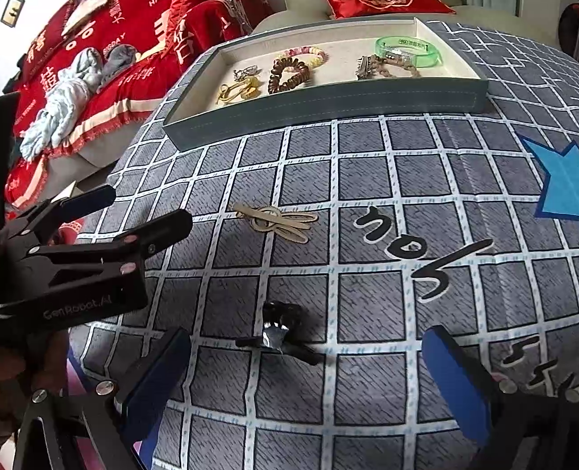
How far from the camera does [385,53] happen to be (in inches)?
9.49

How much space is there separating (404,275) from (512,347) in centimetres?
7.3

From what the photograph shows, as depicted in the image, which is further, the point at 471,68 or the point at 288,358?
the point at 471,68

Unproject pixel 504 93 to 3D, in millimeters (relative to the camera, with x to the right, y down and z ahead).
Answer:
(217, -152, 190)

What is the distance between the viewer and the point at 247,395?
122mm

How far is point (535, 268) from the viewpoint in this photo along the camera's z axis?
0.11 m

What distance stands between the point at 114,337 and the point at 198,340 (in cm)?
8.1

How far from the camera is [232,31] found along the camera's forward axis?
696mm

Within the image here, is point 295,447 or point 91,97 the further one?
point 91,97

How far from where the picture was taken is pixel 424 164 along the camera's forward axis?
0.547ft

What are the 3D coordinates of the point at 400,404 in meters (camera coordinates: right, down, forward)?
(0.050, 0.077, 0.101)

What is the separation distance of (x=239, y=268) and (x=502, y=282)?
15.2 cm

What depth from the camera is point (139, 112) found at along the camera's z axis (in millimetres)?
913

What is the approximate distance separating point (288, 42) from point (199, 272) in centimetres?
33.6

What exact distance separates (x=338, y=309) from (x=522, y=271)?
10.9cm

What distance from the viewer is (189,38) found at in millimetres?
692

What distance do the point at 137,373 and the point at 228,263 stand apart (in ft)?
0.33

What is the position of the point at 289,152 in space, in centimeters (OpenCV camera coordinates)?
(0.0, -6.3, 20.4)

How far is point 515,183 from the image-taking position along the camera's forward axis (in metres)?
0.14

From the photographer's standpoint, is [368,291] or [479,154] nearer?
[368,291]

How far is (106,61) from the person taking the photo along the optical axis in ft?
3.53

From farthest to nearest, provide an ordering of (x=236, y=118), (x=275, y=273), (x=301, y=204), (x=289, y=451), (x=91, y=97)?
(x=91, y=97)
(x=236, y=118)
(x=301, y=204)
(x=275, y=273)
(x=289, y=451)

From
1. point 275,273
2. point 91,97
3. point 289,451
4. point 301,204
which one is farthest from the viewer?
point 91,97
